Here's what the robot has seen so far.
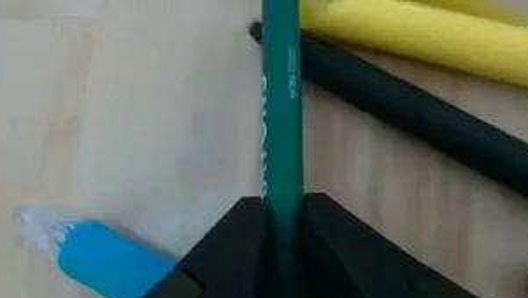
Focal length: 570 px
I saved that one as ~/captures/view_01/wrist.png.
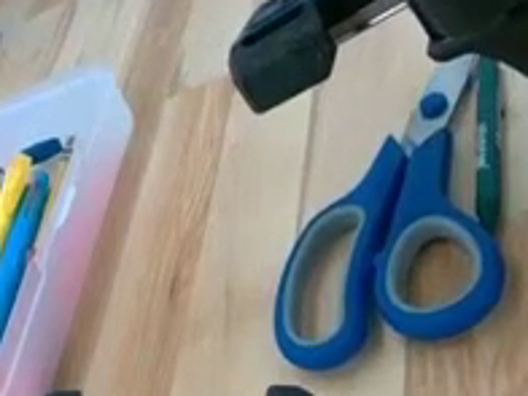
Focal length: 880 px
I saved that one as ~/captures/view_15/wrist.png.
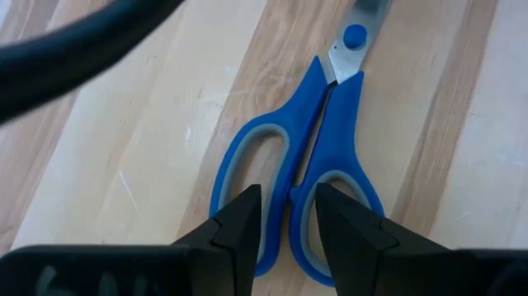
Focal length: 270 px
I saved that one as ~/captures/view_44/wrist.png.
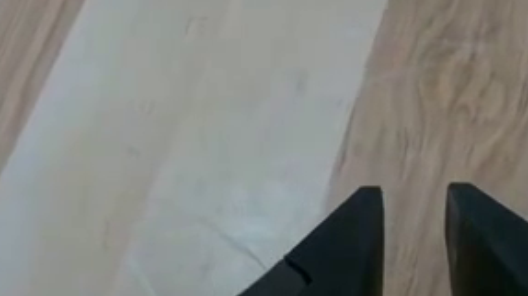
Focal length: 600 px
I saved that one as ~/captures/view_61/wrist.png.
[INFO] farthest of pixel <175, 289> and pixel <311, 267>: pixel <175, 289>
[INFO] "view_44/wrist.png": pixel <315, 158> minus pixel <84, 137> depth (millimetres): -32
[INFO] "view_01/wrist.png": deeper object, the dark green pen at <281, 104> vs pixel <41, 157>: pixel <41, 157>
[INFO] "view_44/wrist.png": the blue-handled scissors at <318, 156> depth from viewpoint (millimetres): 117
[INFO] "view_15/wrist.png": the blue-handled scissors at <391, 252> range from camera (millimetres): 299
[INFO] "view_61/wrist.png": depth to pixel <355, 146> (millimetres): 146
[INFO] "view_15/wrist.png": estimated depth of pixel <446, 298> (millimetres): 288
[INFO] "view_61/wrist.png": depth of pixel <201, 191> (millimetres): 155
